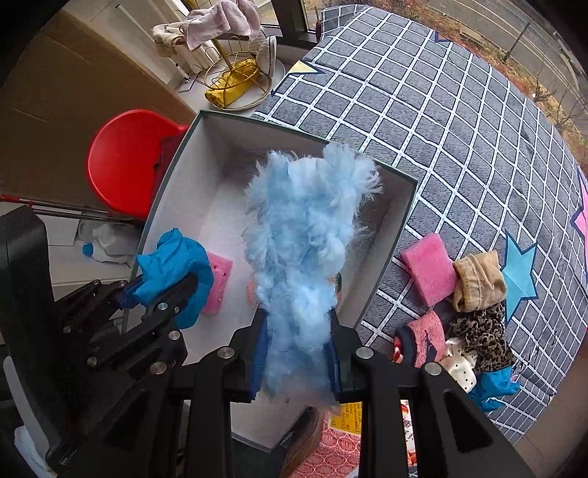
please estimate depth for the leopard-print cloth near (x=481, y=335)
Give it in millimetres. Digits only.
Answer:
178
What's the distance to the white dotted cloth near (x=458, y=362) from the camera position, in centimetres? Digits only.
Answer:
18.2
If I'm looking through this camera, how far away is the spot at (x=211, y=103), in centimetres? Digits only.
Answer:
89.3
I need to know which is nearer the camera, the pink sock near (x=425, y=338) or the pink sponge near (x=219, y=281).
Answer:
pink sock
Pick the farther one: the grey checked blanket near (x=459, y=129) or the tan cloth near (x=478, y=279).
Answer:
grey checked blanket
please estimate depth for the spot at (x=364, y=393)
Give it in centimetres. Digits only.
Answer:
6.3
